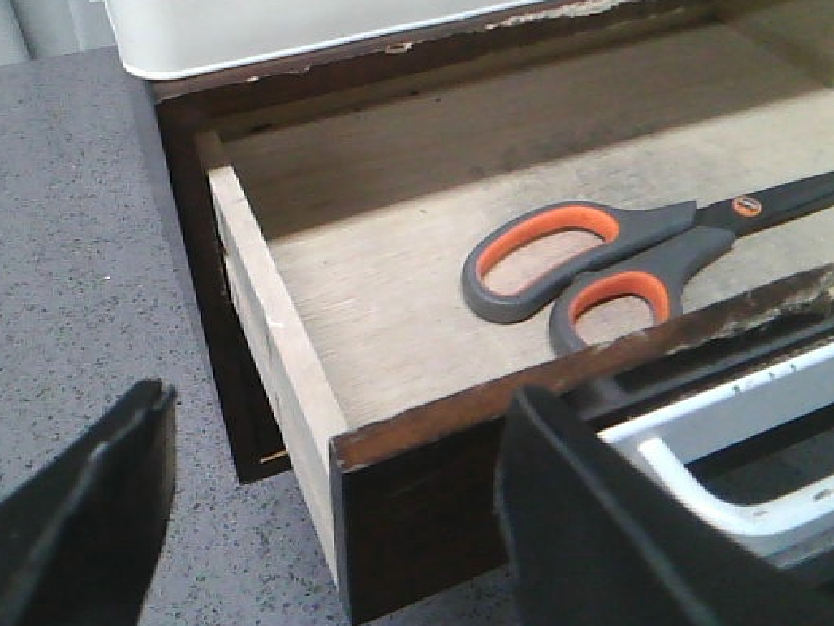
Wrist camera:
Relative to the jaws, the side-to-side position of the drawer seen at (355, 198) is 1.0 centimetres right.
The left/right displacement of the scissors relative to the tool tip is 11.8 centimetres right.
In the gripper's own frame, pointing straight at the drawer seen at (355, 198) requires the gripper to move down.
